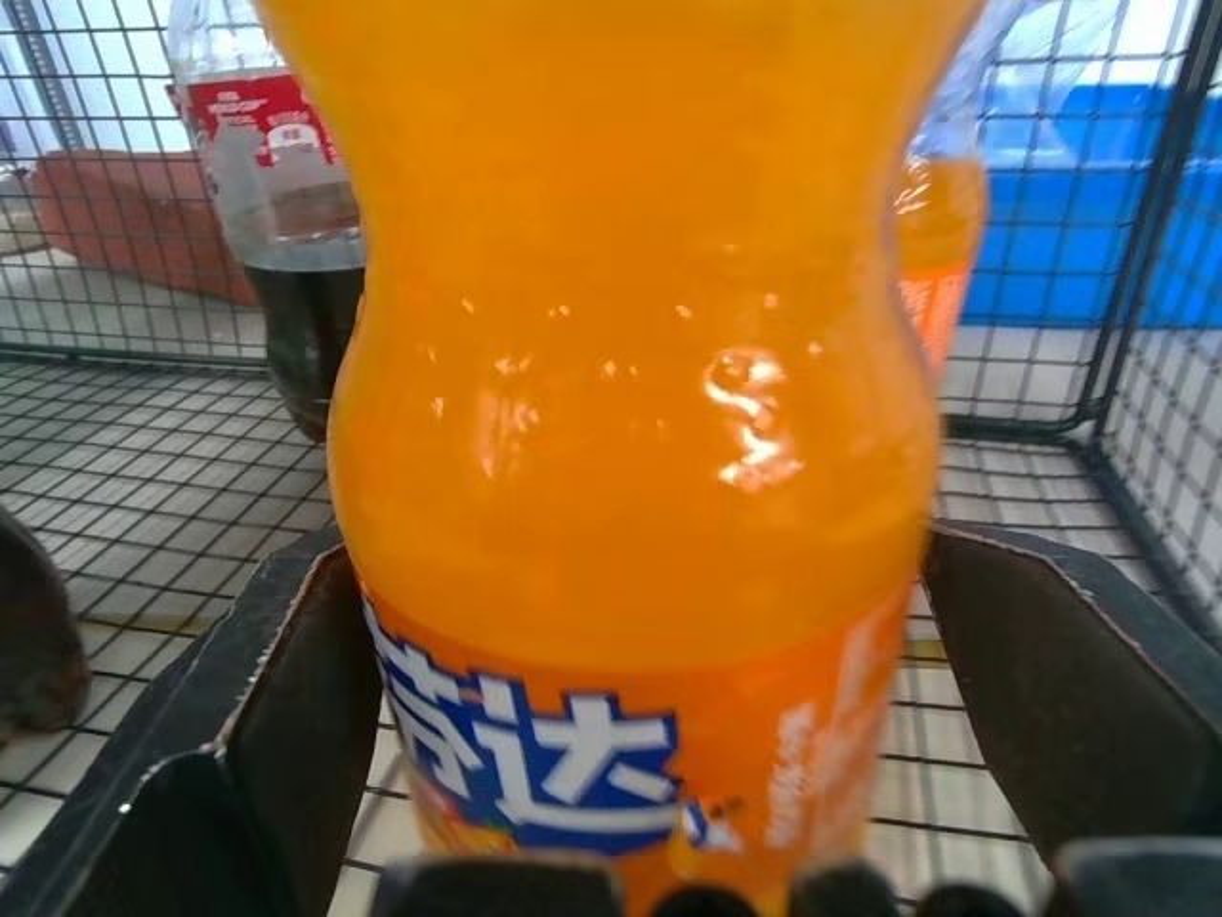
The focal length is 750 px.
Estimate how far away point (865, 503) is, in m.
0.06
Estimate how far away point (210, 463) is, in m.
0.23
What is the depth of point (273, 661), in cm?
6.3
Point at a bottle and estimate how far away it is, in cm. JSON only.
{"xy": [701, 658], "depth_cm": 5.8}
